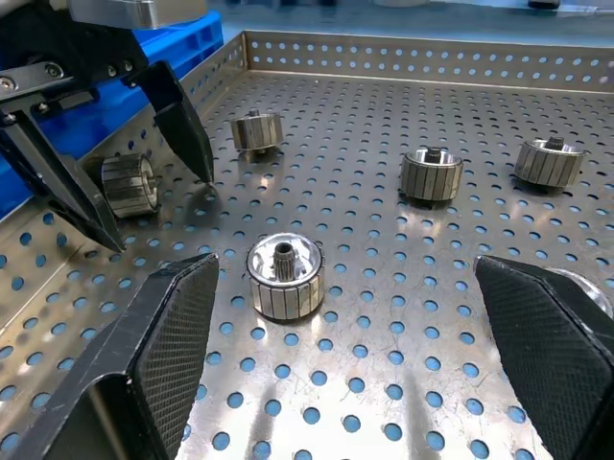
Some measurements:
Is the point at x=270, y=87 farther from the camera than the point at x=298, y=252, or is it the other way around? the point at x=270, y=87
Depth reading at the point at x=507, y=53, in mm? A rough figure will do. approximately 375 millimeters
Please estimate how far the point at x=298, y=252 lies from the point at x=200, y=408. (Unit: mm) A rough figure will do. approximately 78 millimeters
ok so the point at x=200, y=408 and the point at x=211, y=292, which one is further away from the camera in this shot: the point at x=200, y=408
